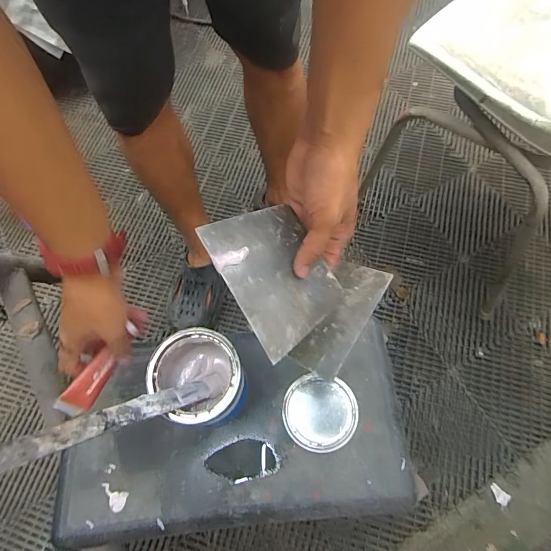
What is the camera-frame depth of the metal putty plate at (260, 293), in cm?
37.1
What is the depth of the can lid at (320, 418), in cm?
51.2
